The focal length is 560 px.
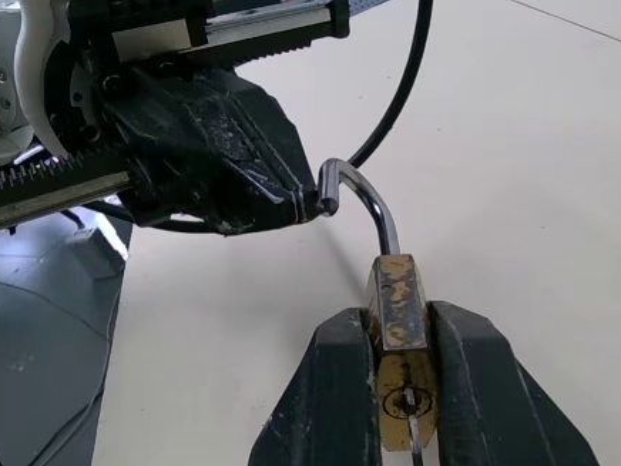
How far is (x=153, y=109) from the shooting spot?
5.36 inches

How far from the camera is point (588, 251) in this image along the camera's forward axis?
0.736 feet

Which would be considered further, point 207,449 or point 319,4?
point 207,449

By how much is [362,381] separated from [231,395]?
190 mm

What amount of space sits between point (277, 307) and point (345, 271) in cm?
3.8

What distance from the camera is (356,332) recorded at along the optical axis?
3.24 inches

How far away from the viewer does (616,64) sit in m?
0.327

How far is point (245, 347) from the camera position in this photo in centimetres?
26.7

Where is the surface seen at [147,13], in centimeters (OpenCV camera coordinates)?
(-3.9, -5.3, 14.1)

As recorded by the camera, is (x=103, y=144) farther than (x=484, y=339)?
Yes

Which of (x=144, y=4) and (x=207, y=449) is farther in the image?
(x=207, y=449)

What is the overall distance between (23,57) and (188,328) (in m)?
0.172

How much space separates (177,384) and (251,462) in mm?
214

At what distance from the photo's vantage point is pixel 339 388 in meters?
0.070

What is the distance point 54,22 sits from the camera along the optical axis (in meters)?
0.146

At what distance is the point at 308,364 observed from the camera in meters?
0.076

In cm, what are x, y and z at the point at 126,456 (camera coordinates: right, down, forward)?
(-8.1, 9.9, 24.4)
